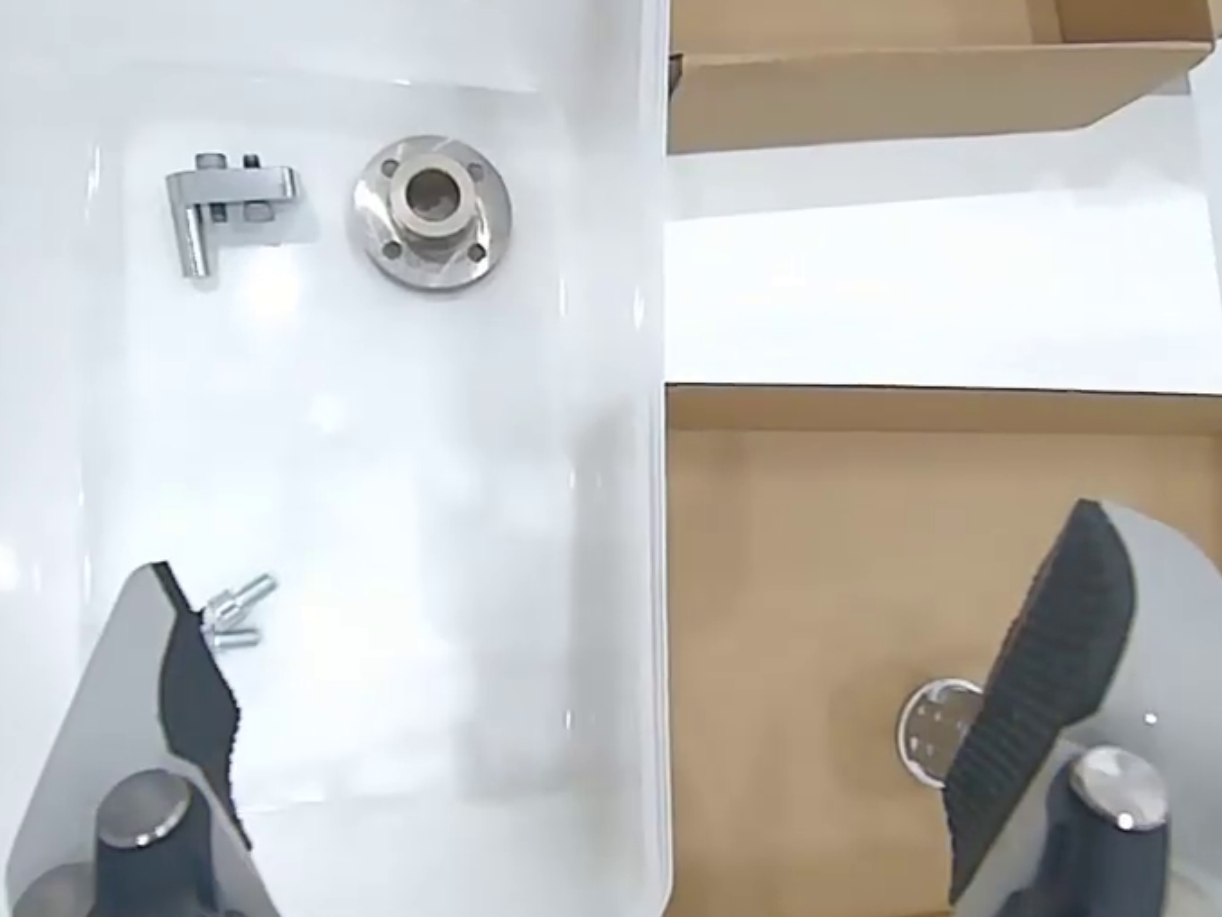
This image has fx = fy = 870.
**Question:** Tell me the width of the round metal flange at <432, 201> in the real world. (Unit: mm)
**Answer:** 58

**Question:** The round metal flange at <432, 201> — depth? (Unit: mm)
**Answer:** 315

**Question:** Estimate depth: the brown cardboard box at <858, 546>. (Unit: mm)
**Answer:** 355

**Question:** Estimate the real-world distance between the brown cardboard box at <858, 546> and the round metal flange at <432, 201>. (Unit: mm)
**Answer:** 212

